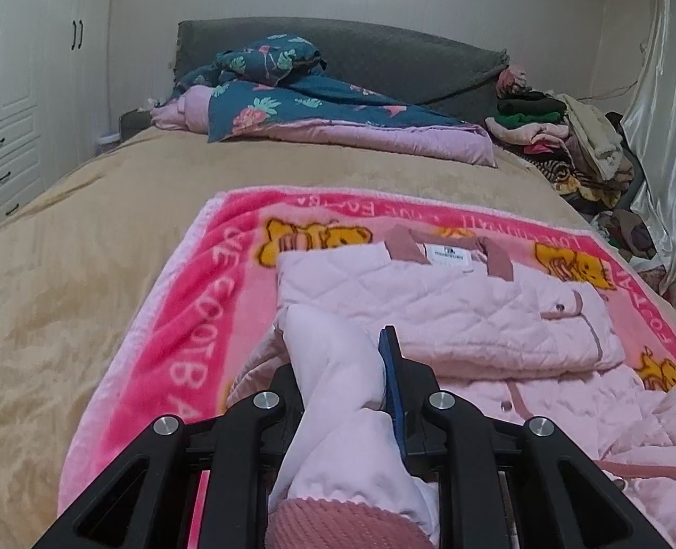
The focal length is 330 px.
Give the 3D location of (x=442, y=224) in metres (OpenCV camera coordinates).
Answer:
(0.226, -0.108, 0.674)

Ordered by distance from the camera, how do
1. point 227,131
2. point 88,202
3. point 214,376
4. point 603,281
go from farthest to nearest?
point 227,131 > point 88,202 > point 603,281 > point 214,376

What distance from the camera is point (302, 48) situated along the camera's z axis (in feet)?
3.815

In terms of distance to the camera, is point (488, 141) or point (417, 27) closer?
point (488, 141)

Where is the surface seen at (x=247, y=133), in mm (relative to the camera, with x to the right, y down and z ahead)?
(-357, -540, 1144)

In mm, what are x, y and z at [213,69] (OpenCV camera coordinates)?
(-613, -970, 1253)

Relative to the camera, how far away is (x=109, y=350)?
1.107 feet

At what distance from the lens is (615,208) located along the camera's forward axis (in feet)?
4.507

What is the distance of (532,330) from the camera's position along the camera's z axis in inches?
13.22

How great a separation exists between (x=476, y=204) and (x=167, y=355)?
86.1 cm

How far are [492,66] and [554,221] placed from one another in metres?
1.411

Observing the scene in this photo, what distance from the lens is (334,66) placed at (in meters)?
1.622

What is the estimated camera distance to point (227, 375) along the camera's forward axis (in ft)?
1.074

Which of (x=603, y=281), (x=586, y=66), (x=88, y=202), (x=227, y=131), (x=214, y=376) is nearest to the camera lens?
(x=214, y=376)

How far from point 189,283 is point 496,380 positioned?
42.2 cm

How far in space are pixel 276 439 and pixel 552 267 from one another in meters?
0.706

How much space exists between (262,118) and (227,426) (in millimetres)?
1240

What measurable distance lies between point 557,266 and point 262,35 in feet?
6.317

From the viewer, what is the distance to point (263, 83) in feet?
3.986

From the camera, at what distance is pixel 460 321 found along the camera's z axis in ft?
1.102

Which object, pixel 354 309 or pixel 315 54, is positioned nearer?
pixel 354 309

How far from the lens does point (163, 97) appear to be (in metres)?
1.826

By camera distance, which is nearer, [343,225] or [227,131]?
[343,225]
